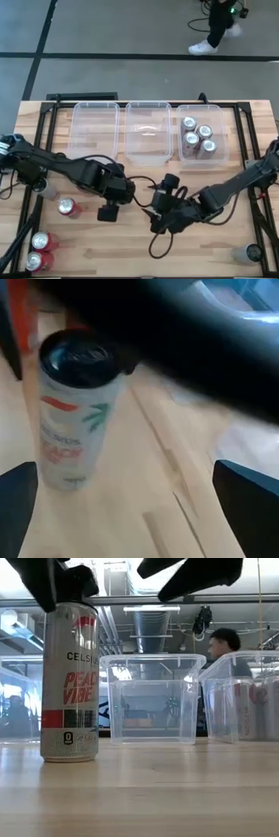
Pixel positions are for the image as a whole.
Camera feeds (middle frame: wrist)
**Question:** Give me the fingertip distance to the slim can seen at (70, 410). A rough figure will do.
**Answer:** It's 8cm.

